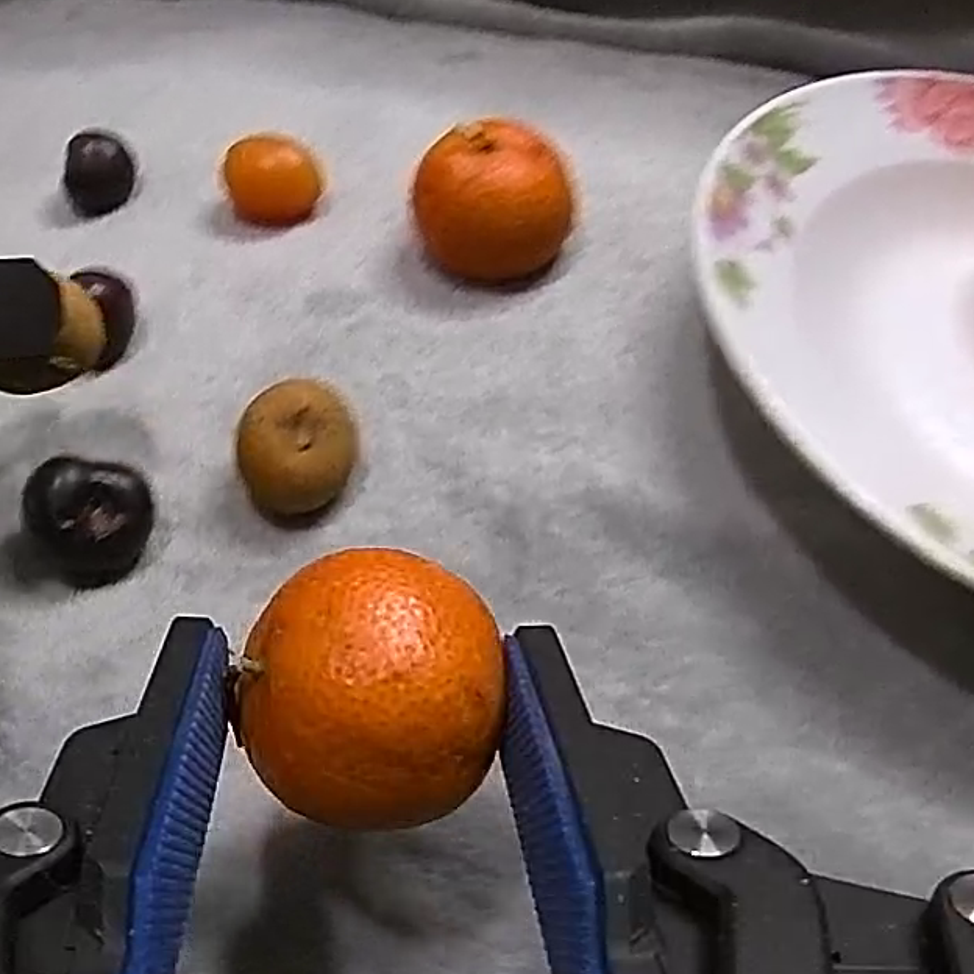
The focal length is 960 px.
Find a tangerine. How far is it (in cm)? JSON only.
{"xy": [370, 687], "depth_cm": 10.9}
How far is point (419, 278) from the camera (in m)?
0.24
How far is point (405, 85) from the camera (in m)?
0.31
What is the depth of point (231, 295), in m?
0.25
